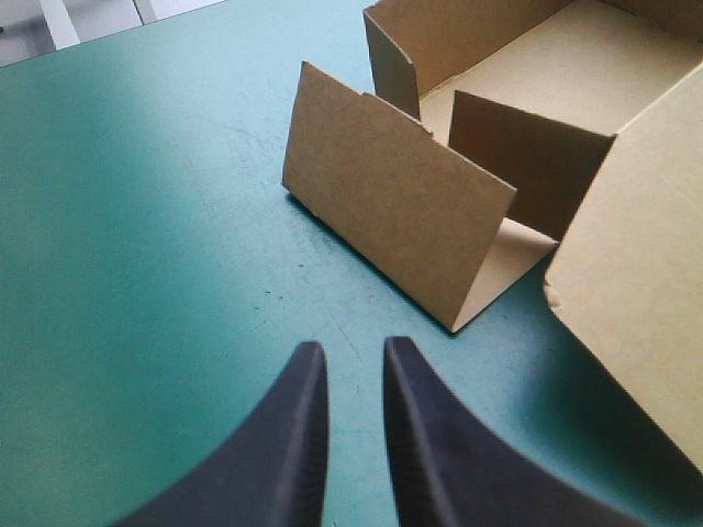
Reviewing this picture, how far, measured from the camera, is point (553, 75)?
486mm

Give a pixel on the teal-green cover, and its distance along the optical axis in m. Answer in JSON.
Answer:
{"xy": [133, 276], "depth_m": 0.389}

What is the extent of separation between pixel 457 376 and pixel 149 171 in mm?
307

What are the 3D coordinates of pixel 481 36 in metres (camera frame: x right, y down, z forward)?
(0.120, -0.179, 0.490)

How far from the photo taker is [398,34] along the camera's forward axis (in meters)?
0.425

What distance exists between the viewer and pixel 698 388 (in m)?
0.223

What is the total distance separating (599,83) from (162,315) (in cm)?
40.2

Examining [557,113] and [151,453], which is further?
[557,113]

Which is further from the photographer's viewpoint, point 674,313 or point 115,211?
point 115,211

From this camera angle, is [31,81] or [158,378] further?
[31,81]

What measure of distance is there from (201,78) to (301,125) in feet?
0.713

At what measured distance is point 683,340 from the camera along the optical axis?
0.746ft

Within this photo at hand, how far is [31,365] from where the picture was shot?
0.349 meters

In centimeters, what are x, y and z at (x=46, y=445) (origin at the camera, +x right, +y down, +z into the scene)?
(-17.1, 11.9, 31.2)

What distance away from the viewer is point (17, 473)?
303 mm

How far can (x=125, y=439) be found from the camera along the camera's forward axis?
31.0cm

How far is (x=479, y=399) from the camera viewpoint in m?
0.305

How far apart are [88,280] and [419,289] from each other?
235 mm
